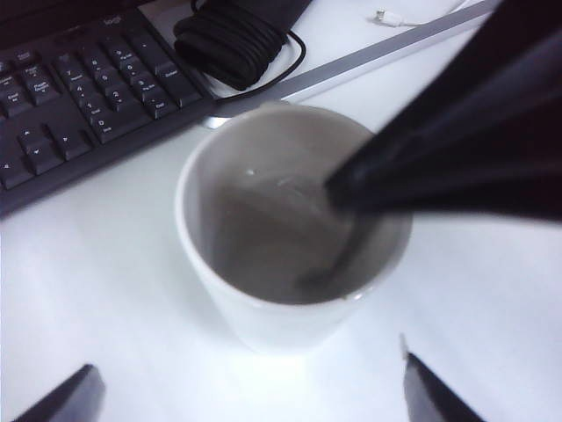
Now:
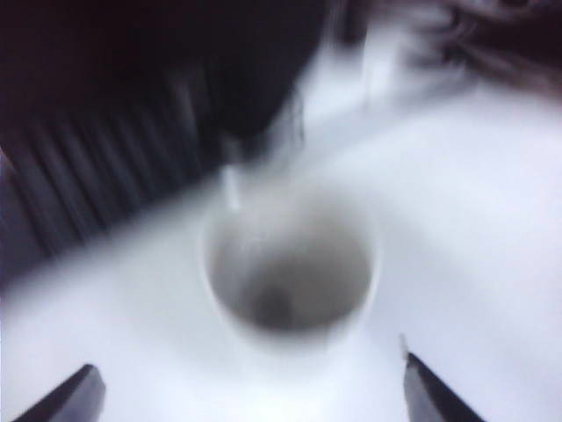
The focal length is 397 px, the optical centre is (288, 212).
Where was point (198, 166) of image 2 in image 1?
[176, 82]
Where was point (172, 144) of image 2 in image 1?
[144, 53]
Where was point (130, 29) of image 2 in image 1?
out of view
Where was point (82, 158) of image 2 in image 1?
[33, 67]
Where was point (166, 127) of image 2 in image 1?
[136, 31]
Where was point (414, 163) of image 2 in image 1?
hidden
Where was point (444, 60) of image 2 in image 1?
out of view
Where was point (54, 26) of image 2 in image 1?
out of view
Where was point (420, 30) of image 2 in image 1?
out of view
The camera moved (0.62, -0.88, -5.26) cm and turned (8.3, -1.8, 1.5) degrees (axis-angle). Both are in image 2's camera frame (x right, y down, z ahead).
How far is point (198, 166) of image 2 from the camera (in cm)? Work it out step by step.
Same point in image 1: (176, 82)
Lens distortion: small
Corrected for the turn = (176, 82) rotated by (-8.3, 1.8, -1.5) degrees = (191, 147)
Disparity in y = 147 − 166 = -19 px
Pixels from centre = 147 − 212 = -65 px
Depth = (focal length × move down − pixels from centre × move ahead) / disparity = (397 × (-0.88) − (-65) × (-5.26)) / (-19) = (-349.36 − 341.9) / (-19) = -691.26 / (-19) = 36.4 cm
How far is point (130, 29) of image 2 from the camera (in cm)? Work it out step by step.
Same point in image 1: out of view, so can't triangulate
Depth by eye ≈ 25.6 cm
